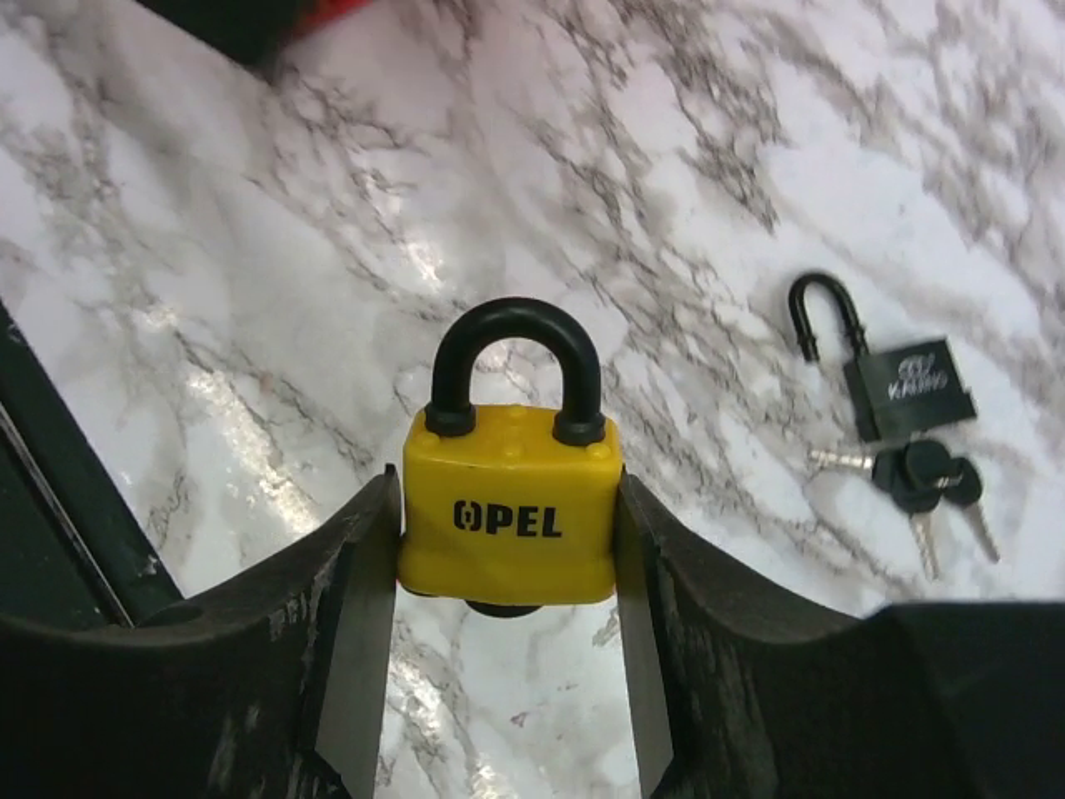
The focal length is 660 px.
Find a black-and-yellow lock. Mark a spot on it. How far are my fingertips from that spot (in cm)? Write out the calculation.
Where the fingertips would meet: pixel (510, 489), depth ≈ 14.9 cm
Black-and-yellow lock: pixel (508, 483), depth ≈ 12.5 cm
Forward = object depth - fingertip depth = 12.5 - 14.9 = -2.4 cm
Right of the fingertips ≈ 0.1 cm
Down from the fingertips ≈ -0.4 cm
Total distance = √(forward² + right² + down²) = √((-2.4)² + 0.1² + (-0.4)²) = 2.4 cm
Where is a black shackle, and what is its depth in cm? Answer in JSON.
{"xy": [511, 317], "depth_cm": 12.1}
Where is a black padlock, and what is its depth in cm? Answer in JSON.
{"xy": [907, 390], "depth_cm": 34.3}
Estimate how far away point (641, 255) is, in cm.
36.8
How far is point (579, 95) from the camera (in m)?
0.377
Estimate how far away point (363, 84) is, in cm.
36.8
